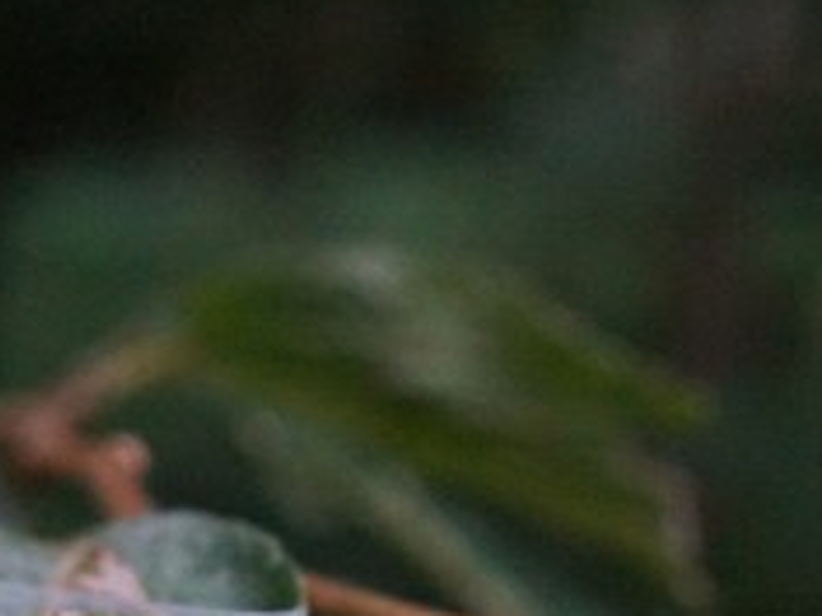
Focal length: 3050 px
**Question:** distance camera the leaf in upper background at [459, 390]
Reply in plain English.
**Answer:** 0.184 metres.

